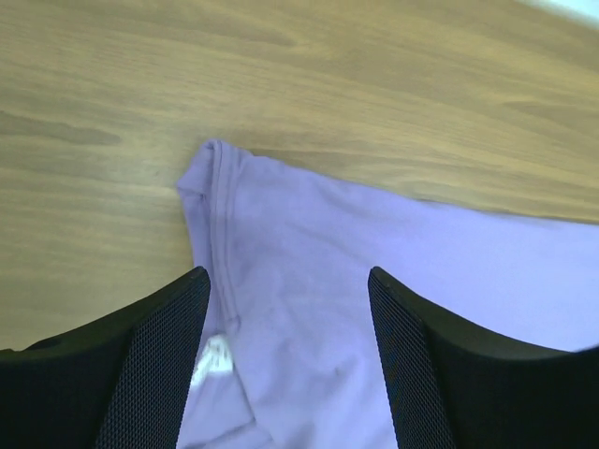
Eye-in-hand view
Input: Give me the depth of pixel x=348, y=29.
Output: Approx. 219 mm
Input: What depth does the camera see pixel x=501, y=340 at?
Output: Approx. 75 mm
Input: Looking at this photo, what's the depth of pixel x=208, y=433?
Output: Approx. 228 mm
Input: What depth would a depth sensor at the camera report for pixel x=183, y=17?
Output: Approx. 200 mm
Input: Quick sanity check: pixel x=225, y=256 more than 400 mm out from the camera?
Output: No
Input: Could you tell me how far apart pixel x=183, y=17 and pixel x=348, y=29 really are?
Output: Approx. 95 mm
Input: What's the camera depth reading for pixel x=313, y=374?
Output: Approx. 236 mm
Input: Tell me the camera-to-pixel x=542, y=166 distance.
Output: Approx. 256 mm
